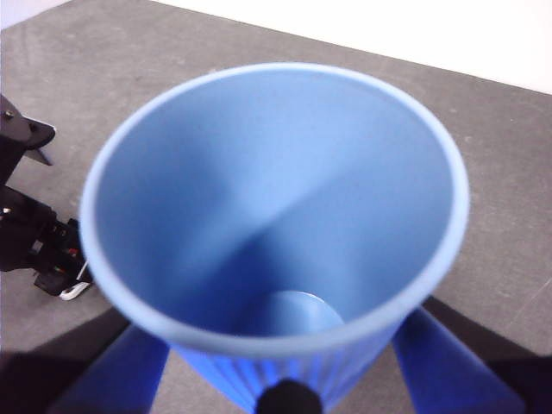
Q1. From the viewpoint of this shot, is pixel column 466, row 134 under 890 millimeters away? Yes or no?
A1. Yes.

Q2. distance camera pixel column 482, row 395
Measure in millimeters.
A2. It's 80 millimeters away.

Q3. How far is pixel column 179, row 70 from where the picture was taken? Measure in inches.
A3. The depth is 26.1 inches.

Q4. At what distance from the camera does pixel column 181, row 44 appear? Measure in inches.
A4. Around 28.6 inches.

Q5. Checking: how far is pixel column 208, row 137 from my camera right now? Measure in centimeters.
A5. Estimated at 11.2 centimeters.

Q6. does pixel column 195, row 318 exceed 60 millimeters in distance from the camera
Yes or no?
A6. Yes.

